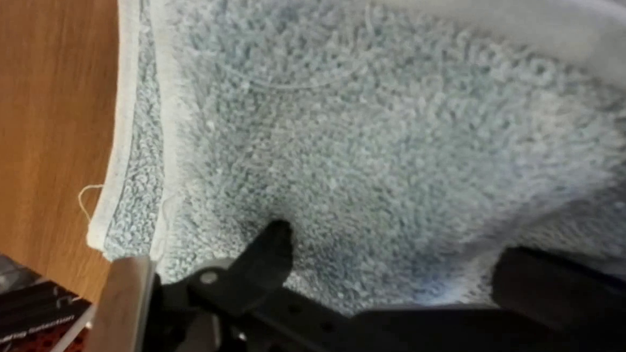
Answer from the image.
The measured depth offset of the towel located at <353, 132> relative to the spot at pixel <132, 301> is twenty-seven millimetres.
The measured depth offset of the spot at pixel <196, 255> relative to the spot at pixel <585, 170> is fifty-six millimetres.
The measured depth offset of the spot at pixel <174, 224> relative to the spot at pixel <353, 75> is forty-one millimetres.
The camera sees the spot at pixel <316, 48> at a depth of one hundred fourteen millimetres.
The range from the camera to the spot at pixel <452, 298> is one hundred thirty-eight millimetres.
